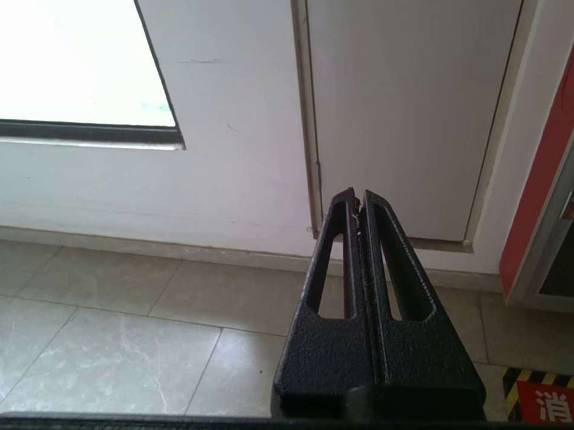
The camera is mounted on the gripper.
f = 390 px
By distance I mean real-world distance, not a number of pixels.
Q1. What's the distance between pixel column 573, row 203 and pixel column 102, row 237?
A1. I get 169.4cm.

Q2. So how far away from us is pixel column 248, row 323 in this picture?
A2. 138.6cm.

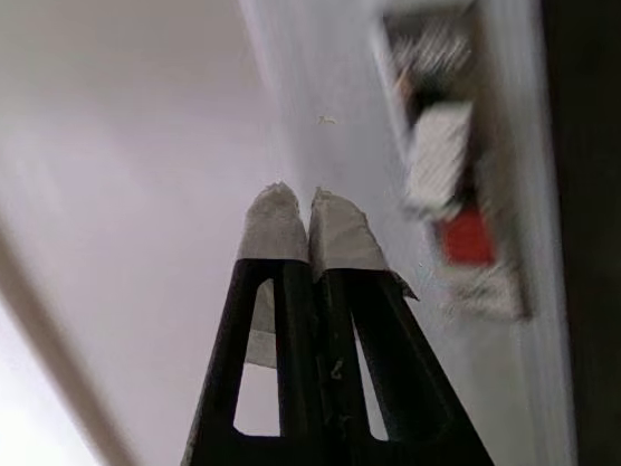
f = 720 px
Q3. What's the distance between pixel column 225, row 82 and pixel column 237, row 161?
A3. I get 6.7cm.

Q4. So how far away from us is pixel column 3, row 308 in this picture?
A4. 86.4cm.

